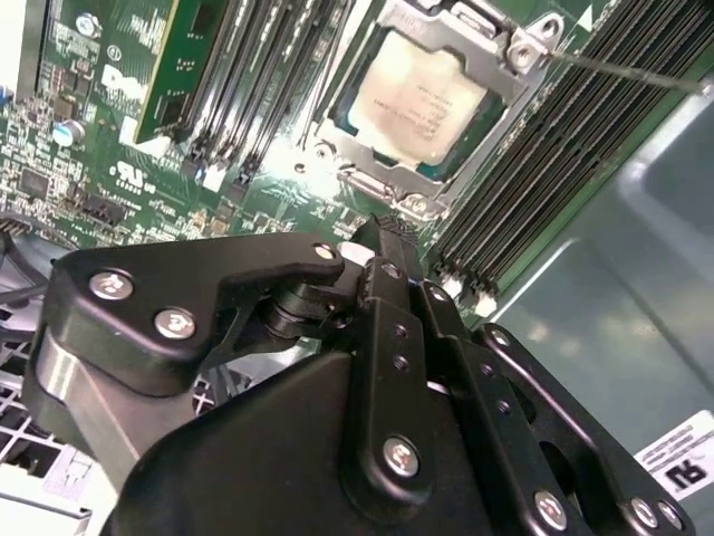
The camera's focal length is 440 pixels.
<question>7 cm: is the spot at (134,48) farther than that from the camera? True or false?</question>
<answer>True.</answer>
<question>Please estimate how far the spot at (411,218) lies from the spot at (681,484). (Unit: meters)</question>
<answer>0.13 m.</answer>
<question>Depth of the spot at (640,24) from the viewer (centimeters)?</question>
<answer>16 cm.</answer>
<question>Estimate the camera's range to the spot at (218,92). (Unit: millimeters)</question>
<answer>172 mm.</answer>
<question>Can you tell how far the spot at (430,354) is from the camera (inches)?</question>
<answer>4 in.</answer>
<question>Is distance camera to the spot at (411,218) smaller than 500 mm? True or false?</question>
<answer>True.</answer>
